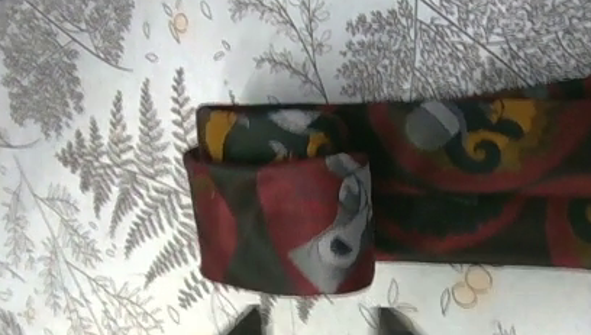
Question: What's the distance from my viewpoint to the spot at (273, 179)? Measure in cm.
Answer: Depth: 19.3 cm.

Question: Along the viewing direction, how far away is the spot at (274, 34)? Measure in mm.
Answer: Somewhere near 255 mm.

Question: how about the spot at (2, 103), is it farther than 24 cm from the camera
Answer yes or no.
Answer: Yes.

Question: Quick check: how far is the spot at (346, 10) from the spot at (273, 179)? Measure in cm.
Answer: I'd say 8.0 cm.

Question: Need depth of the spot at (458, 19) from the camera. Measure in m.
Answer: Roughly 0.218 m from the viewpoint.

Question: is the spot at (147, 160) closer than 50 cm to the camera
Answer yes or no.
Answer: Yes.

